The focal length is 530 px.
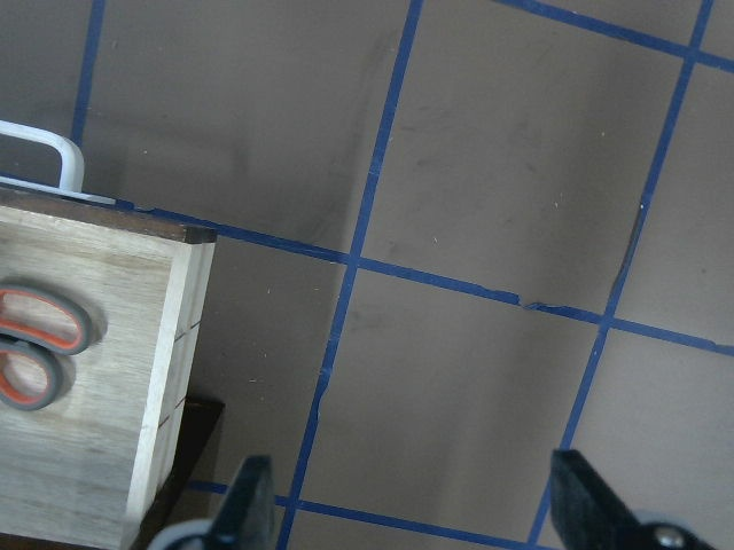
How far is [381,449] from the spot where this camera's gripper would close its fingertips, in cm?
35.5

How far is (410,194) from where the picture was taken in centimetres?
45.9

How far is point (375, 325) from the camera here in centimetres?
47.8

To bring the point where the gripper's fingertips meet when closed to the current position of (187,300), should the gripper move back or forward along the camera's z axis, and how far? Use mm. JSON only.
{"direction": "forward", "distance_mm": 154}

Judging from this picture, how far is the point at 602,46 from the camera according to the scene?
1.459ft

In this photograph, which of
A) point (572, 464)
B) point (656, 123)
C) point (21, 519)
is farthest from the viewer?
point (656, 123)

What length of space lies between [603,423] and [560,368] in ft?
0.24

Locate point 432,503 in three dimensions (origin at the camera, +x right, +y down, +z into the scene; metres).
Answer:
(0.062, 0.218, 0.513)

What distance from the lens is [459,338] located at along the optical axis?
48.4 cm

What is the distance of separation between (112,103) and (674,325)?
53.1cm

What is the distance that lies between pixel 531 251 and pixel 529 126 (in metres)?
0.11

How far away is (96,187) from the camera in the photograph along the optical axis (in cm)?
44.4

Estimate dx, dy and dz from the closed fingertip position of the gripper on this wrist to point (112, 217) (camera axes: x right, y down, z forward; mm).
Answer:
(-145, -89, 116)

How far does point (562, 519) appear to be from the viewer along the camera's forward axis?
134 mm

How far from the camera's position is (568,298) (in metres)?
0.48

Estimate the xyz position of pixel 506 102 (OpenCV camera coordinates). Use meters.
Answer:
(0.116, -0.147, 0.449)

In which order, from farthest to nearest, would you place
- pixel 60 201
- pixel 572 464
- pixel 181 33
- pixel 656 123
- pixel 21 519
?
pixel 656 123, pixel 181 33, pixel 21 519, pixel 60 201, pixel 572 464

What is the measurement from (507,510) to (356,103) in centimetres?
40.7

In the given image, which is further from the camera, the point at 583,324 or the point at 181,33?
the point at 583,324

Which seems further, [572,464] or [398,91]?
[398,91]

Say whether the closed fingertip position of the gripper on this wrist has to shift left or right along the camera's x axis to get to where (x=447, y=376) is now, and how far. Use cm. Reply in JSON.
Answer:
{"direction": "right", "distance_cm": 6.1}

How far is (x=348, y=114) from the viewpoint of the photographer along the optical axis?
444 millimetres

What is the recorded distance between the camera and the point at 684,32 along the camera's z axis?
0.45 meters

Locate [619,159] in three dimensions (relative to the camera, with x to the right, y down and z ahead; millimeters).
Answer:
(219, -102, 463)

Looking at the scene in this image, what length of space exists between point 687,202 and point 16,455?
0.56 metres

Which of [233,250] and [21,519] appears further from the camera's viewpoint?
[233,250]

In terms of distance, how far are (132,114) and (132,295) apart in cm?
17.6
